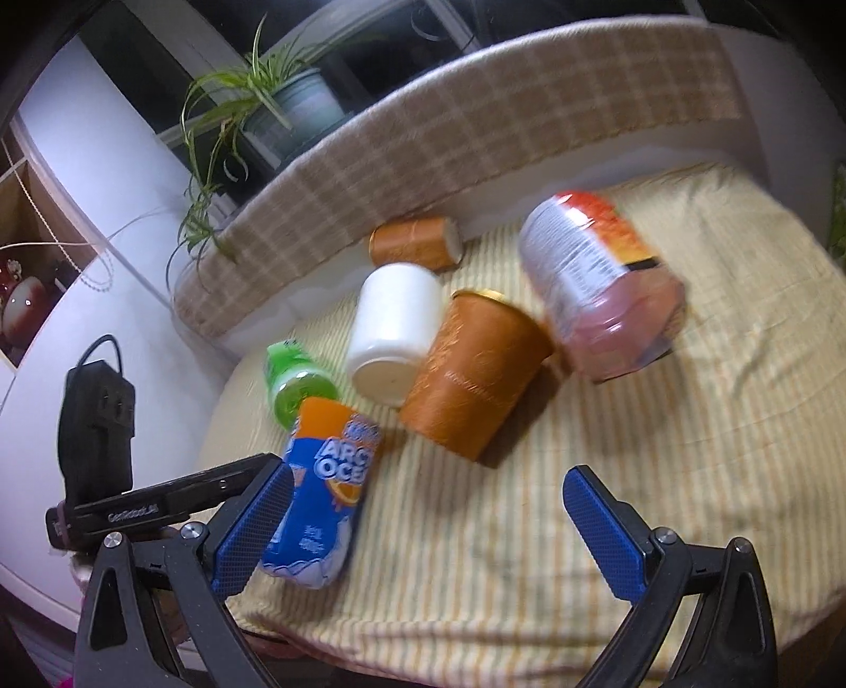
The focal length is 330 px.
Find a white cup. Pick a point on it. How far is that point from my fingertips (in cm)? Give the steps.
Where the fingertips would meet: at (428, 457), depth ≈ 12.9 cm
White cup: at (401, 299), depth ≈ 23.7 cm
Ahead = object depth − fingertip depth = 23.7 − 12.9 = 10.8 cm
Right of the fingertips ≈ -2.0 cm
Down from the fingertips ≈ -8.6 cm
Distance = √(ahead² + right² + down²) = √(10.8² + (-2.0)² + (-8.6)²) = 13.9 cm
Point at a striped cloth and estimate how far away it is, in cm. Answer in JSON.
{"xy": [471, 579], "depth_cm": 15.1}
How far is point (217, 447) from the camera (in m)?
0.417
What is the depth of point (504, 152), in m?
0.279
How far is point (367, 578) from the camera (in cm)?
18.1
